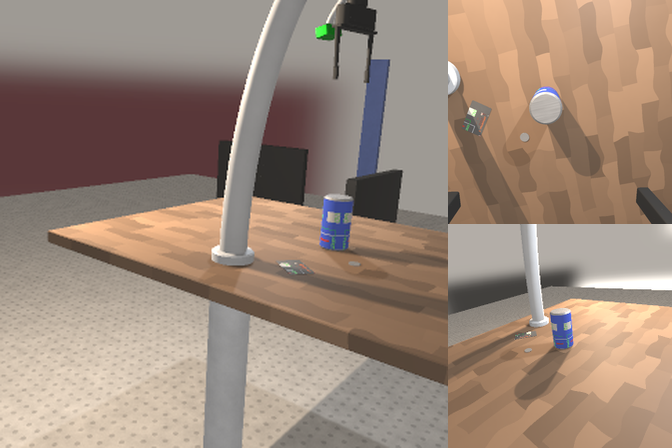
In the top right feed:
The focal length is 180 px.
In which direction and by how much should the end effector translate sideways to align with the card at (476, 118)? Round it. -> Left by 7 in
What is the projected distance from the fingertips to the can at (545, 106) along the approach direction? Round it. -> Approx. 10 in
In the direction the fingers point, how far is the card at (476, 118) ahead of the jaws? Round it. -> Approx. 15 in
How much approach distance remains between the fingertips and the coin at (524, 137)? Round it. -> Approx. 15 in
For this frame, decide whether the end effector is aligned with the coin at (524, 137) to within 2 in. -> No
